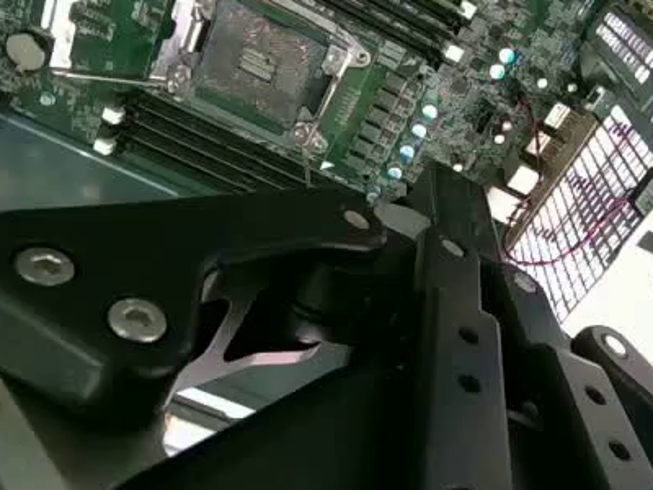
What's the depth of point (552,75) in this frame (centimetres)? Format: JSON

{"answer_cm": 32.9}

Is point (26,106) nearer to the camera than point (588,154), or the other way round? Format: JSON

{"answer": "point (588,154)"}

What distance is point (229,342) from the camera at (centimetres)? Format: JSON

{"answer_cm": 10.6}

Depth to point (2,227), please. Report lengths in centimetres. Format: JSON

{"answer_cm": 8.3}

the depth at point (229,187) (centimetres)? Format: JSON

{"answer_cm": 39.0}

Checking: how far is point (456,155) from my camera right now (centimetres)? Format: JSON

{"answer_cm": 36.0}

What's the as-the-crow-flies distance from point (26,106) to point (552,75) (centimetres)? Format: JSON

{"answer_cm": 29.3}

